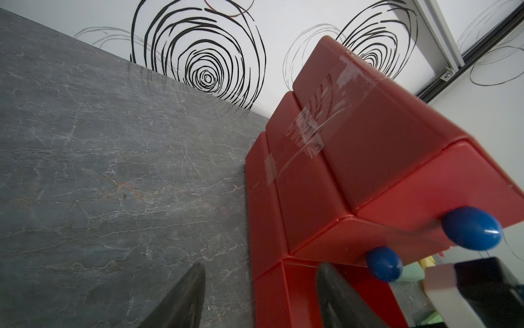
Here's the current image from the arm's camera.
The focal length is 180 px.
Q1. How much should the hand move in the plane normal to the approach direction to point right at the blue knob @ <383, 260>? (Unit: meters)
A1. You'd move 0.118 meters to the right and 0.068 meters down.

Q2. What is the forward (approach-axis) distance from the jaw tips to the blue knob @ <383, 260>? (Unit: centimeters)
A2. Estimated 5.6 centimeters.

